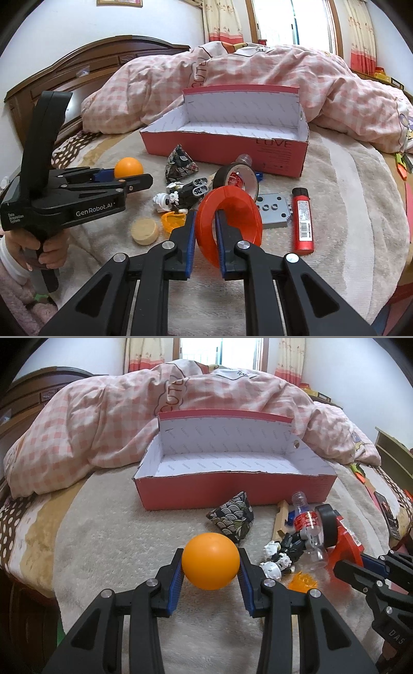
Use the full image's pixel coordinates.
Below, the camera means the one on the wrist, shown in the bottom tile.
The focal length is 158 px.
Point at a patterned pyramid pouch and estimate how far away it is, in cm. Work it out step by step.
Pixel: (232, 516)
Opposite edges: (224, 503), (249, 529)
Apparent span = √((249 − 224)² + (529 − 503)²) = 36 px
Physical span ≈ 3.6 cm
Depth = focal length × physical span / apparent span = 158 × 3.6 / 36 = 15.8 cm
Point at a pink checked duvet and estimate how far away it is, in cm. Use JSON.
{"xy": [103, 423], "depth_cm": 22.3}
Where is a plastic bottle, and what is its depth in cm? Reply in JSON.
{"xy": [307, 524], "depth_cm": 14.3}
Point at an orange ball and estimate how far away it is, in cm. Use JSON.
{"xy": [210, 561], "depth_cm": 8.7}
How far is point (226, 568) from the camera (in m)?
0.088
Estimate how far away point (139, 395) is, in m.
0.223
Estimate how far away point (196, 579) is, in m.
0.088
